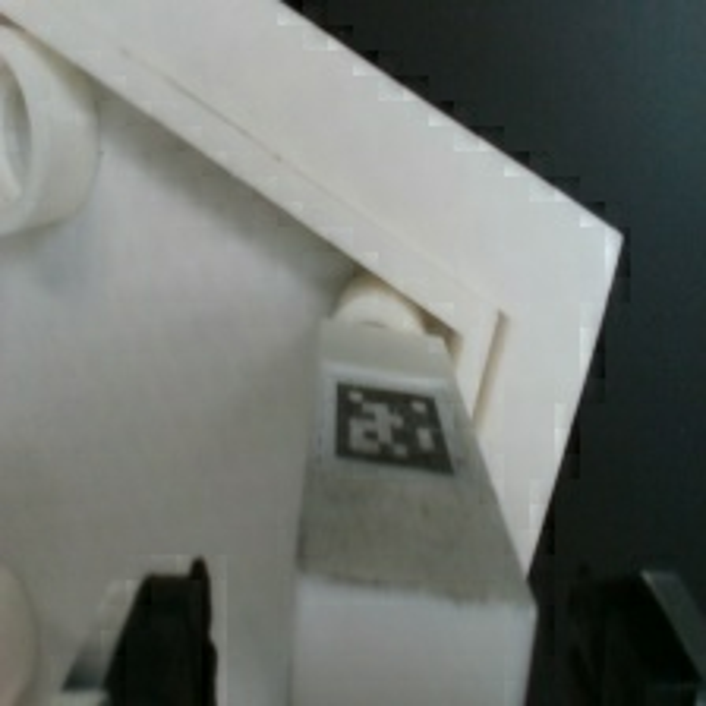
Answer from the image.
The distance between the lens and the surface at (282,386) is 0.163 m.
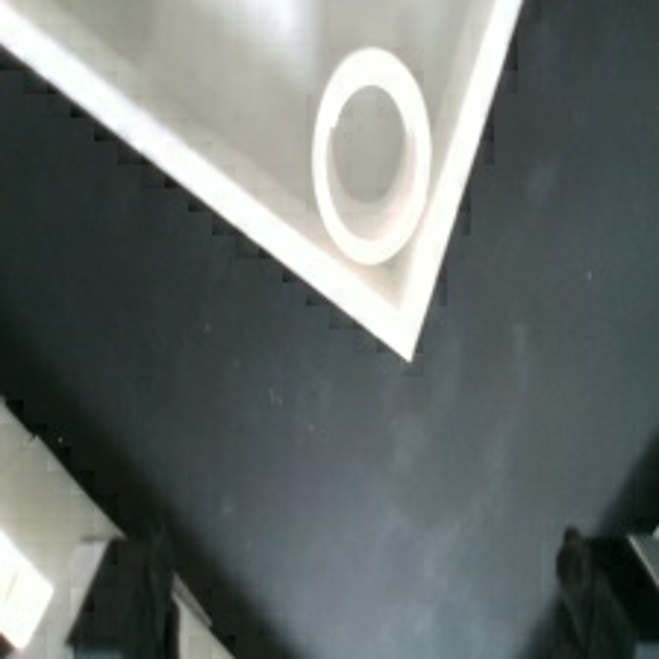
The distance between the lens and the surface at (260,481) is 0.175 m.
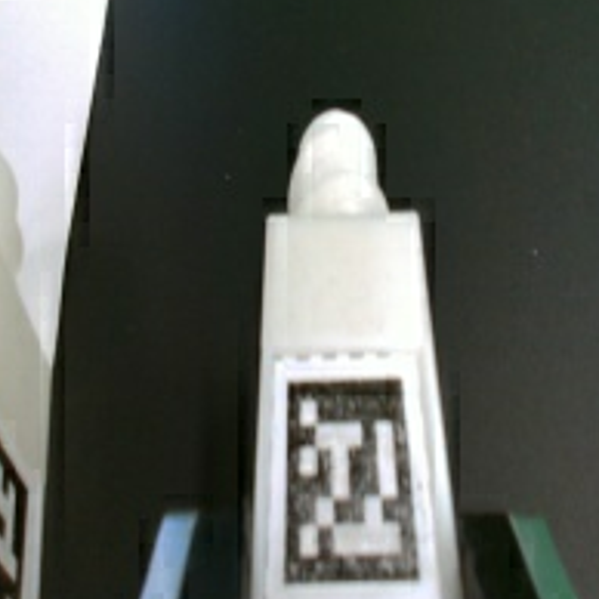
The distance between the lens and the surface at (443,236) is 0.132 m.
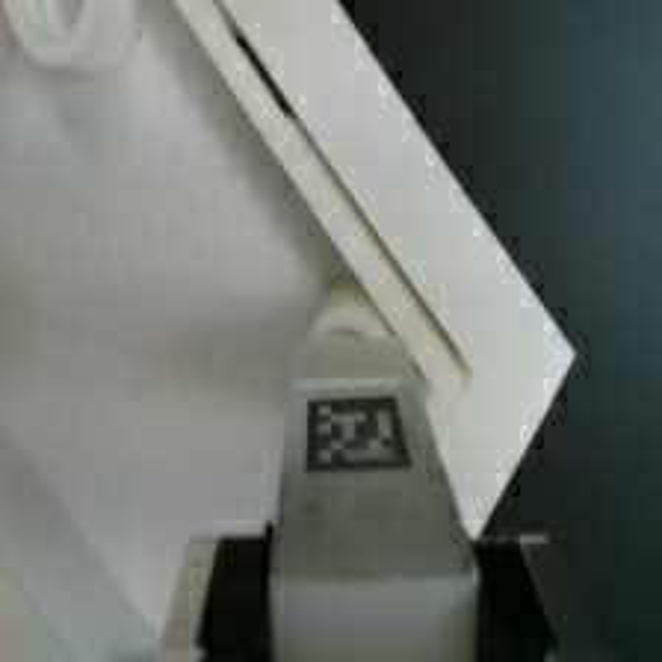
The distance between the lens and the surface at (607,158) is 0.151 m.
